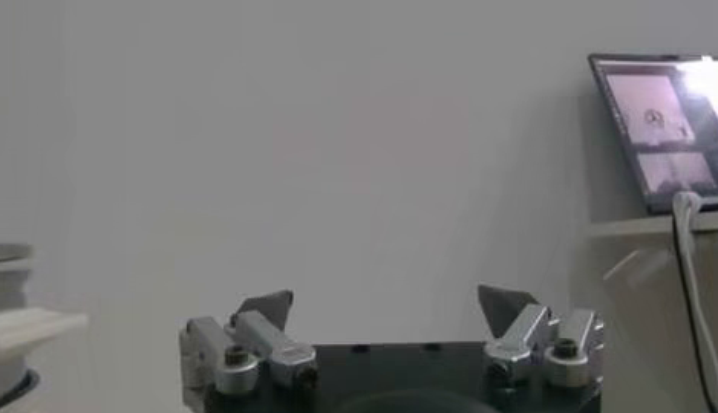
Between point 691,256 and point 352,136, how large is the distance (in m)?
0.401

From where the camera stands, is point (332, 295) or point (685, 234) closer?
point (685, 234)

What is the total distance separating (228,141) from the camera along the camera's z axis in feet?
2.100

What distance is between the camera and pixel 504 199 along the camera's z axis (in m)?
0.682

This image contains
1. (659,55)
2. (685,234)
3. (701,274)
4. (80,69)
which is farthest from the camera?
(659,55)

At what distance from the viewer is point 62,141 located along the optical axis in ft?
2.012

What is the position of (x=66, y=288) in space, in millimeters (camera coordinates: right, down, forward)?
(-345, 96, 604)

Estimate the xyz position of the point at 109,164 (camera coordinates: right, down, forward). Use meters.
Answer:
(-0.304, -0.052, 0.620)

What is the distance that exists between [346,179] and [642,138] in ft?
1.284

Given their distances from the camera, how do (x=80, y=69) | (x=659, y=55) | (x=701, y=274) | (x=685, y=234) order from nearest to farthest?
(x=685, y=234)
(x=701, y=274)
(x=80, y=69)
(x=659, y=55)

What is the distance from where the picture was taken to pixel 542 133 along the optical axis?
0.698 metres

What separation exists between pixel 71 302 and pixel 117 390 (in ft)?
0.386

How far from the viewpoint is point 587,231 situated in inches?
26.79

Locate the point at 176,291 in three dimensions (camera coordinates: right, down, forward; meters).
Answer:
(-0.221, 0.103, 0.622)

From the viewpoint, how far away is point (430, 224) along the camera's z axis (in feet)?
2.176

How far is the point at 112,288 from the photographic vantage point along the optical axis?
0.612 meters

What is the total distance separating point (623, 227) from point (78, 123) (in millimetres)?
670

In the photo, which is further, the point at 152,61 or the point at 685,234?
the point at 152,61

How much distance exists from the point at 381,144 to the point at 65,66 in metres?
0.402

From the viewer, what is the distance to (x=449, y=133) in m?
0.674

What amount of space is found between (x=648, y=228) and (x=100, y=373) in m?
0.649

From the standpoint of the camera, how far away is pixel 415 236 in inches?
25.93
